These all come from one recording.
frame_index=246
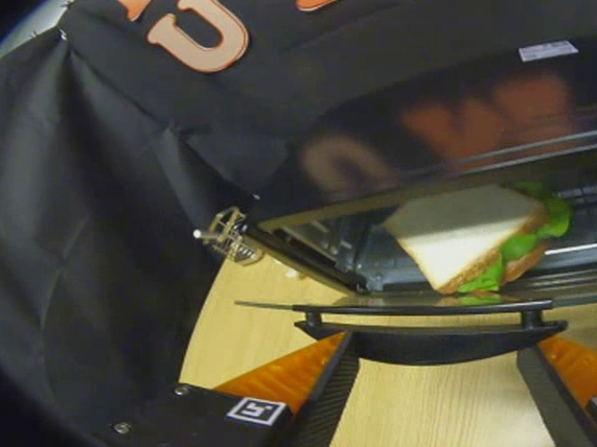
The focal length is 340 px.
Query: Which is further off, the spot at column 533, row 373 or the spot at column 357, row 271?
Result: spot at column 357, row 271
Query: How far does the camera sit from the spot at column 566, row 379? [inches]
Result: 2.6
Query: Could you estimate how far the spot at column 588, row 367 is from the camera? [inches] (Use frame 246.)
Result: 2.6
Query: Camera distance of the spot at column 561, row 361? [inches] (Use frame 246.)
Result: 3.0
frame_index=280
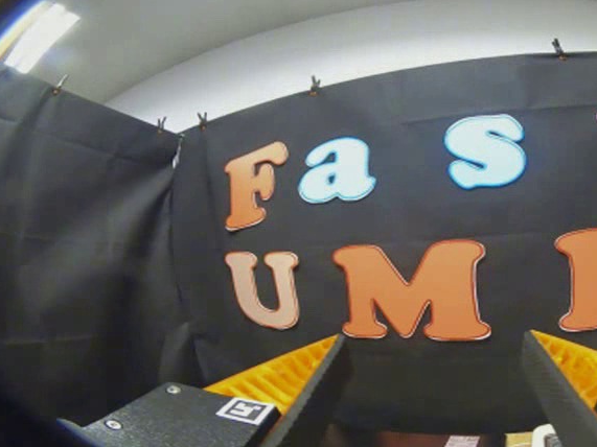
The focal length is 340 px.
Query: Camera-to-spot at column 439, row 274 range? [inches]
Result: 23.2
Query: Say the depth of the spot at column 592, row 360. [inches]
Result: 2.7
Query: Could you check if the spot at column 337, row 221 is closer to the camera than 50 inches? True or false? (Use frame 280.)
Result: true
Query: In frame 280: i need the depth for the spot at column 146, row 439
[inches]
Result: 2.4
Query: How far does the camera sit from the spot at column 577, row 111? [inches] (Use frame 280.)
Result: 16.9
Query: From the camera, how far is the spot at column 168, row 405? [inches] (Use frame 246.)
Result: 3.1
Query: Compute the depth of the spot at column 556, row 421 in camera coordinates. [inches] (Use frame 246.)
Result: 2.3
